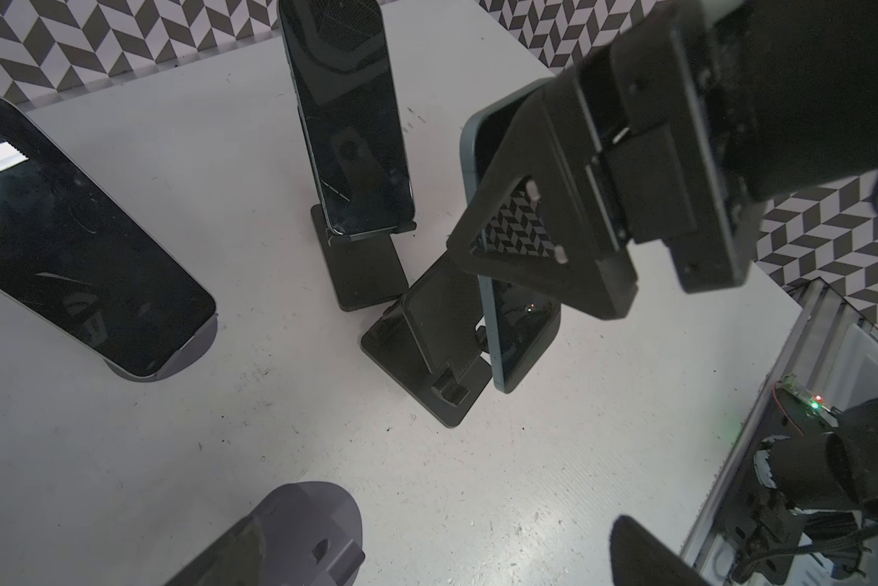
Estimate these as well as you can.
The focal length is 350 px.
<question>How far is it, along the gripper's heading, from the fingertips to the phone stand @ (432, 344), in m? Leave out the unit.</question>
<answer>0.155</answer>
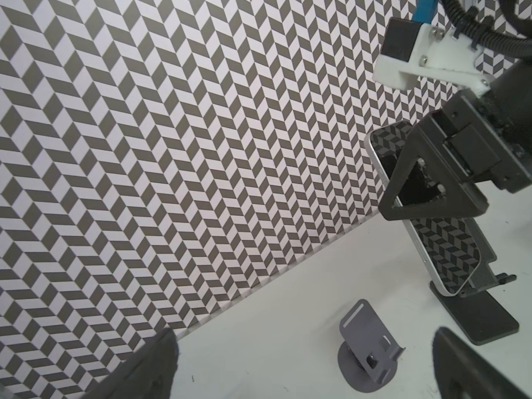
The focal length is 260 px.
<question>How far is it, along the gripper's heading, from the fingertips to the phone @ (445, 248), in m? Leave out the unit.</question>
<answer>0.115</answer>
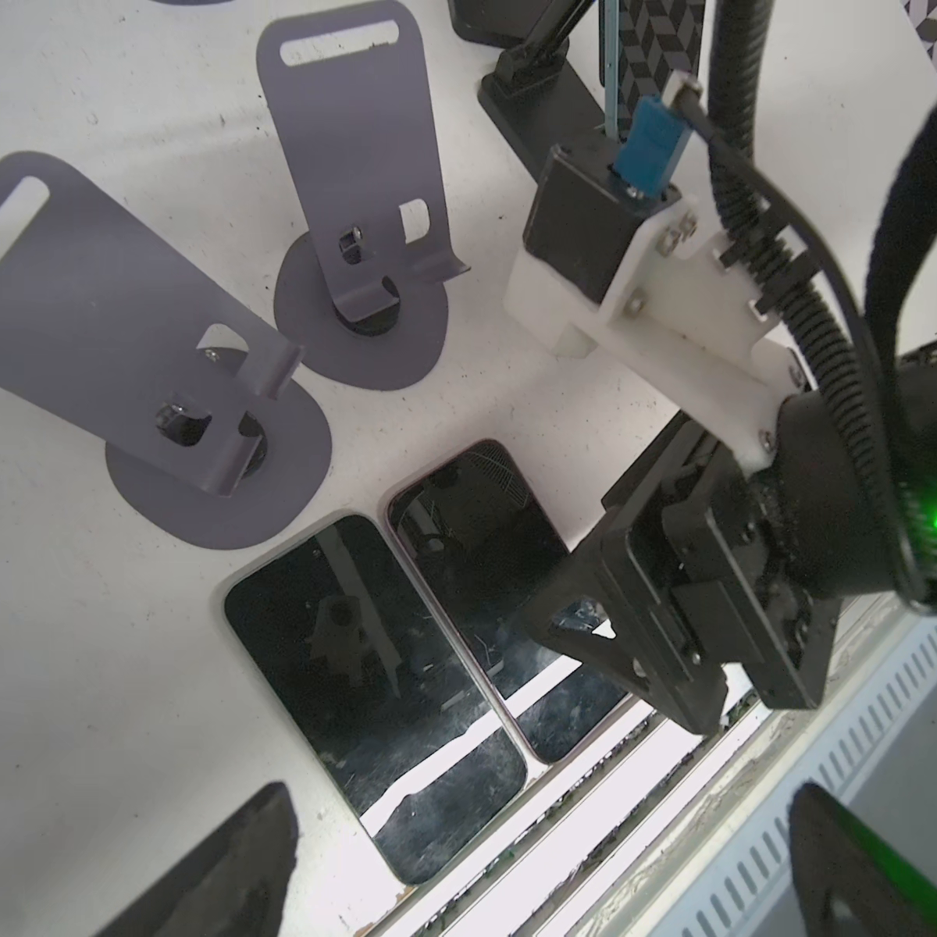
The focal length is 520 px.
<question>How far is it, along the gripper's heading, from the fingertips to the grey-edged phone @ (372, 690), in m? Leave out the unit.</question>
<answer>0.114</answer>
